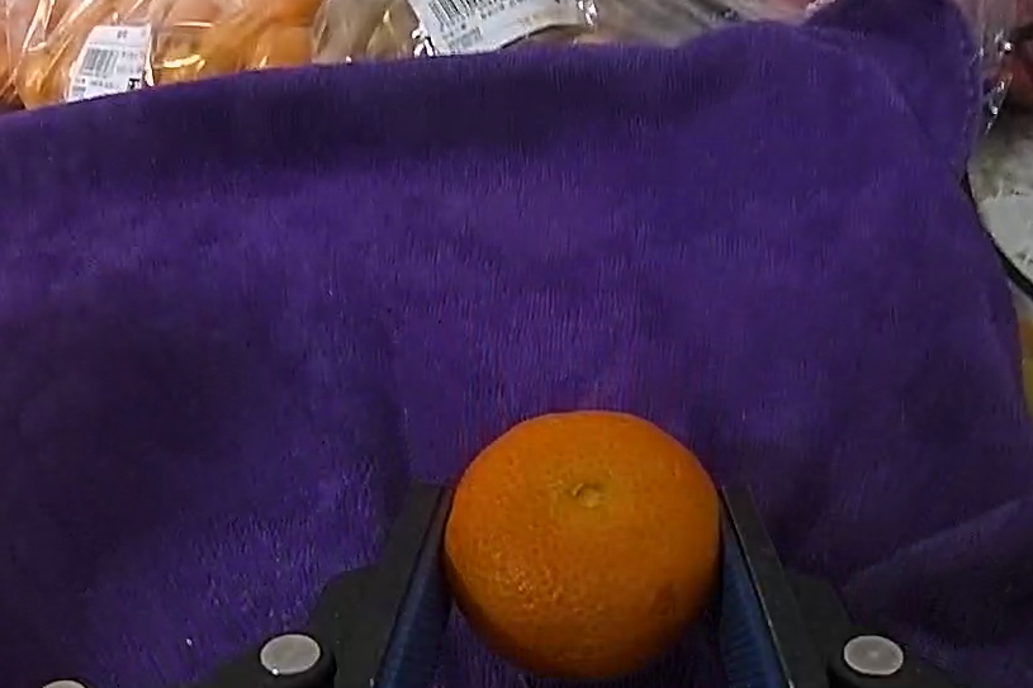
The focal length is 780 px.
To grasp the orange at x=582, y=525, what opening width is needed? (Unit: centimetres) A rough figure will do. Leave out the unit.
4
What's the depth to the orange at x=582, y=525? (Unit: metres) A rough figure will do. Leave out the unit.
0.10
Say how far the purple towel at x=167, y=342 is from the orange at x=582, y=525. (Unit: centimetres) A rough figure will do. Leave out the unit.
14
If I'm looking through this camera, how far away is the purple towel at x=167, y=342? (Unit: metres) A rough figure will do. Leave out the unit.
0.19
